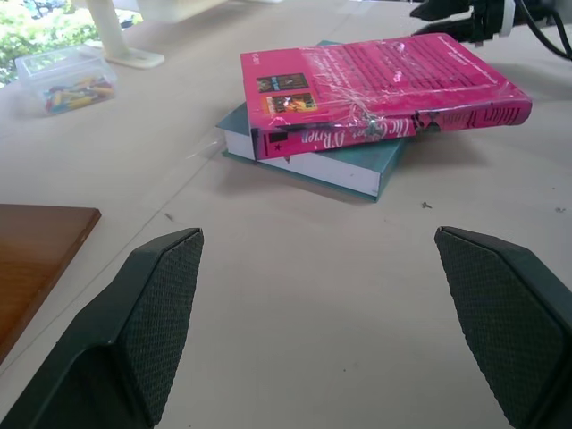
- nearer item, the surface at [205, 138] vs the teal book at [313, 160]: the teal book at [313, 160]
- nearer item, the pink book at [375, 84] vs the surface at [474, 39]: the pink book at [375, 84]
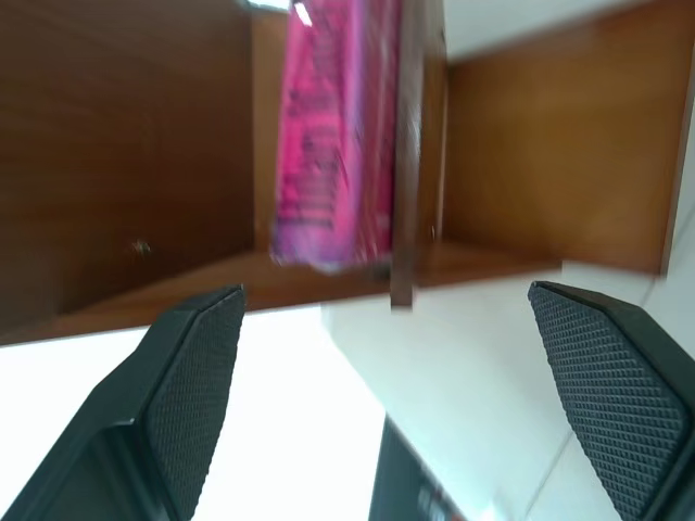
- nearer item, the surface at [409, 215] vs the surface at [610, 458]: the surface at [610, 458]
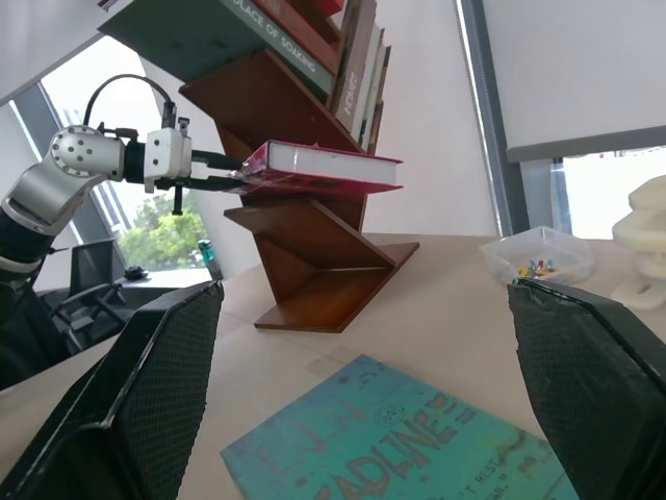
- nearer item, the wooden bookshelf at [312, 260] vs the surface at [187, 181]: the surface at [187, 181]
